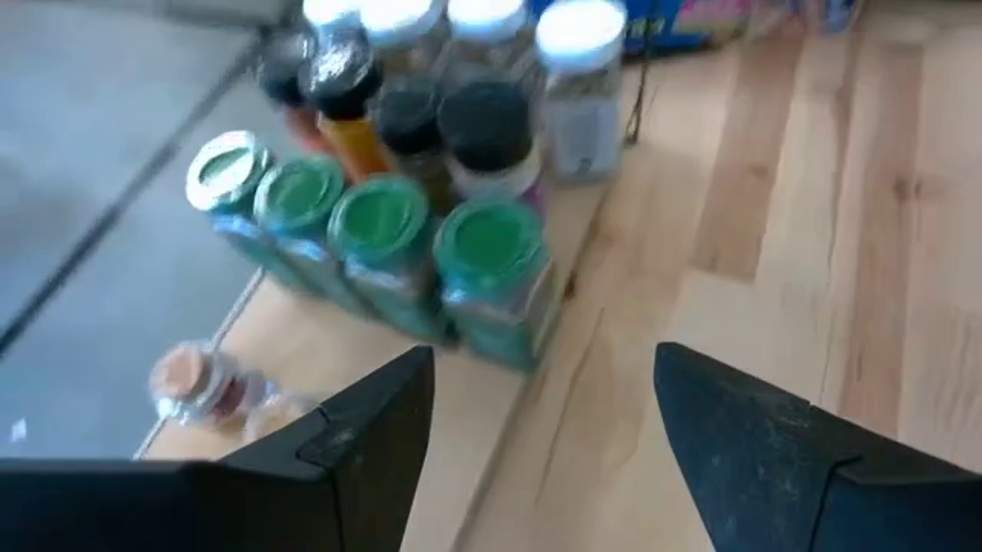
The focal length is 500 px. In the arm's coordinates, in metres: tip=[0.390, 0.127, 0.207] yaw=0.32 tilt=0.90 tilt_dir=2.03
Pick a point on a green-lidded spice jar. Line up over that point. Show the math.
Green-lidded spice jar: at (301, 189)
Where the gripper would land: (574, 494)
Gap right in the image ≈ -0.111 m
Gap up in the image ≈ 0.115 m
Image right, in the arm's axes = (cos(yaw), sin(yaw)) = (cos(0.32), sin(0.32)) = (0.949, 0.315)
Image up, in the arm's axes = (-sin(yaw), cos(yaw)) = (-0.315, 0.949)
Move = gap right × image right + gap up × image up = -0.111 × (0.949, 0.315) + 0.115 × (-0.315, 0.949) = (-0.142, 0.074) m
Goal = tip + move = (0.390, 0.127) + (-0.142, 0.074) = (0.248, 0.201) m
Distance to move = √((-0.142)² + 0.074²) = 0.160 m
Lined up before the move (within 0.02 m)? 0.160 ≥ 0.02, so no
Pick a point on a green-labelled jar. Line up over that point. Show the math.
Green-labelled jar: at (233, 160)
Where the gripper would land: (574, 494)
Gap right in the image ≈ -0.152 m
Gap up in the image ≈ 0.139 m
Image right, in the arm's axes = (cos(yaw), sin(yaw)) = (cos(0.32), sin(0.32)) = (0.949, 0.315)
Image up, in the arm's axes = (-sin(yaw), cos(yaw)) = (-0.315, 0.949)
Move = gap right × image right + gap up × image up = -0.152 × (0.949, 0.315) + 0.139 × (-0.315, 0.949) = (-0.188, 0.084) m
Goal = tip + move = (0.390, 0.127) + (-0.188, 0.084) = (0.202, 0.211) m
Distance to move = √((-0.188)² + 0.084²) = 0.206 m
Lined up before the move (within 0.02 m)? 0.206 ≥ 0.02, so no
